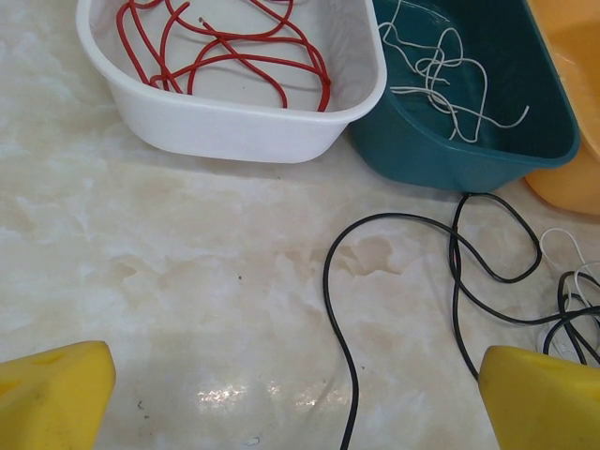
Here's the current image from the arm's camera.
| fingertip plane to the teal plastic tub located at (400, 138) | 6.1 inches. |
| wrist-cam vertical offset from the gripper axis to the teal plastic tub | Up by 0.9 inches. |
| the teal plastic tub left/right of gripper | Right. |
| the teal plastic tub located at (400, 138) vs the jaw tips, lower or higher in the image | Higher. |
